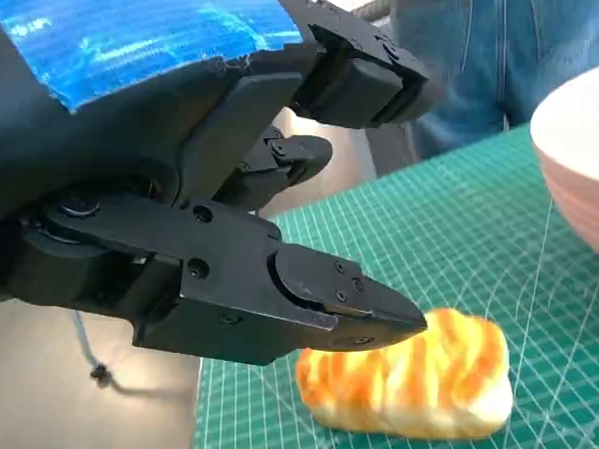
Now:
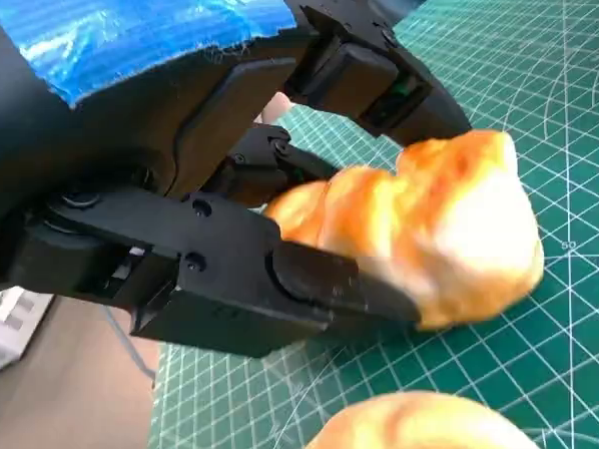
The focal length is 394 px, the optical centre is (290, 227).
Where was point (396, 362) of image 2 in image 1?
[394, 441]
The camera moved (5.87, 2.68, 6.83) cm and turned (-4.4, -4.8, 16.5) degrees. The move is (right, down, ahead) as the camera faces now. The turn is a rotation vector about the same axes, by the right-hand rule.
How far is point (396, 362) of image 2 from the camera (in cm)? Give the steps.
In image 1: (394, 441)
Lens distortion: small
With the camera's turn undone = (394, 441) rotated by (4.4, 4.8, -16.5) degrees = (478, 367)
Disparity in x = 478 - 396 = 82 px
Pixels from centre = 478 - 290 = 188 px
Depth = (focal length * move right - pixels from centre * move ahead) / disparity = (394 * 5.87 - 188 * 6.83) / 82 = (2312.78 - 1284.04) / 82 = 1028.74 / 82 = 12.5 cm
